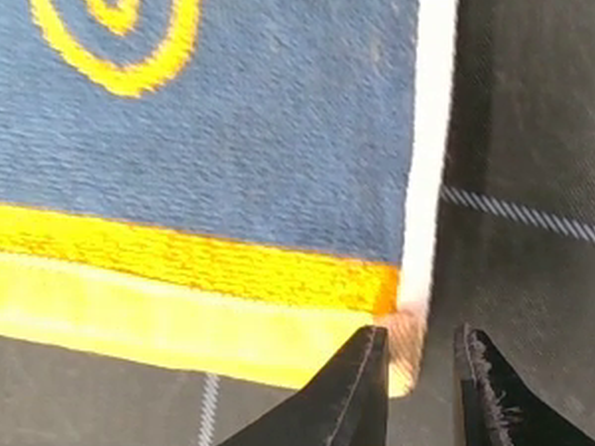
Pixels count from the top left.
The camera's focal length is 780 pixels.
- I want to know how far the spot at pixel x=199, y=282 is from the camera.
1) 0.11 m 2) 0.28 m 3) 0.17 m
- 3
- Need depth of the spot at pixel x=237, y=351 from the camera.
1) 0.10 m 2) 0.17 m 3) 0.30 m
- 2
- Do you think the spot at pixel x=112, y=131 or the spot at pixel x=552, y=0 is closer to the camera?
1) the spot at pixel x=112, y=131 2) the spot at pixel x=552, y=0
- 2
